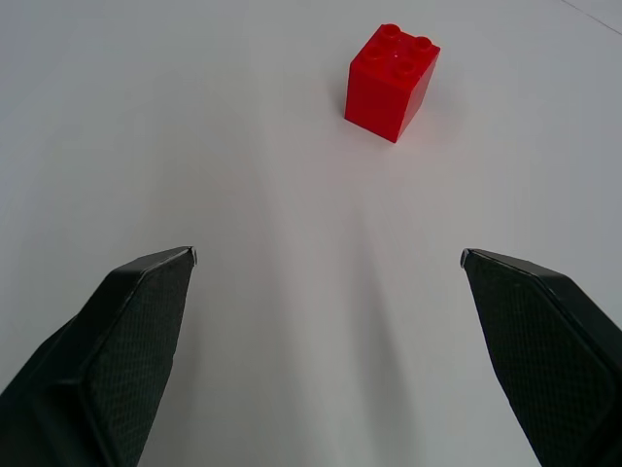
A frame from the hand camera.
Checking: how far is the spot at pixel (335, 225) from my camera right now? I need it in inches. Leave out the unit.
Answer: 6.8
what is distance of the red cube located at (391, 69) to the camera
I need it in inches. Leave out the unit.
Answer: 6.7
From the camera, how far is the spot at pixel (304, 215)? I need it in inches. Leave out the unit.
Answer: 6.9
